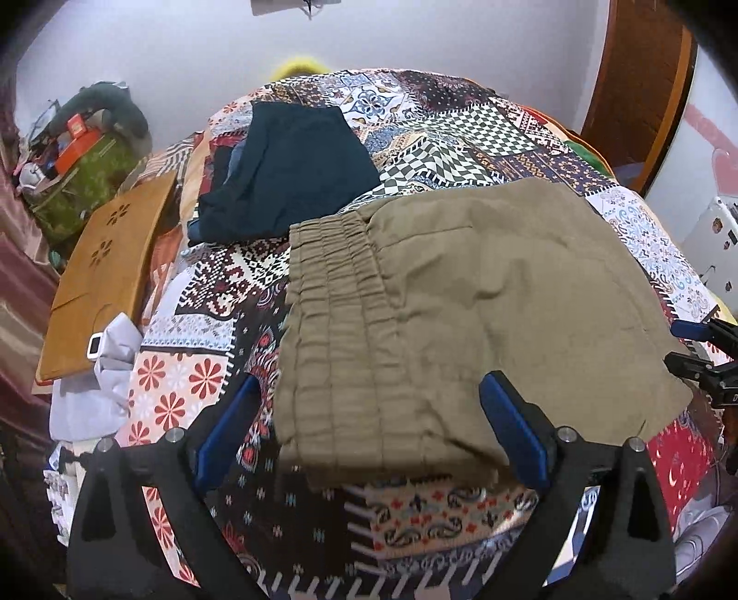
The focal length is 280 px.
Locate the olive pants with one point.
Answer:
[461,314]

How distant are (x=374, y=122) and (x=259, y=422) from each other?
0.607m

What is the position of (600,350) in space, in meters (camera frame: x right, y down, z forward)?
(0.121, 0.028, 0.111)

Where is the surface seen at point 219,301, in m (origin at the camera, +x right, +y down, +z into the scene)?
(-0.174, 0.004, 0.294)

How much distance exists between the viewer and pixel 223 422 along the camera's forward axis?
7.3 centimetres

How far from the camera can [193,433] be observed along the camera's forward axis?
64mm

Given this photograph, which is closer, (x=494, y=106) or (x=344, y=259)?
(x=344, y=259)

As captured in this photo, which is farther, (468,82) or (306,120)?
(468,82)

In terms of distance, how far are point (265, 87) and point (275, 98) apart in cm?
7.4

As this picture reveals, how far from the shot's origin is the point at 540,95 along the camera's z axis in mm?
1371

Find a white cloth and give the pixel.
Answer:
(102, 374)

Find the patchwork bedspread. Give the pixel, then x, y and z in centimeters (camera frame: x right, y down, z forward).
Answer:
(461, 125), at (19.9, -37.5, 51.3)

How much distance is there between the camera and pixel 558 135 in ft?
1.435

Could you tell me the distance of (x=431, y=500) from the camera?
93mm

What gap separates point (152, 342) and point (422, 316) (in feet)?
0.986

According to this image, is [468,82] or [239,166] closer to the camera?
[239,166]

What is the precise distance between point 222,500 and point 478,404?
14.5 centimetres

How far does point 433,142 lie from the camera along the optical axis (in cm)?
33.1

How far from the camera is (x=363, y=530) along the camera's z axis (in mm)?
90

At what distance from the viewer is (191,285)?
0.990 feet
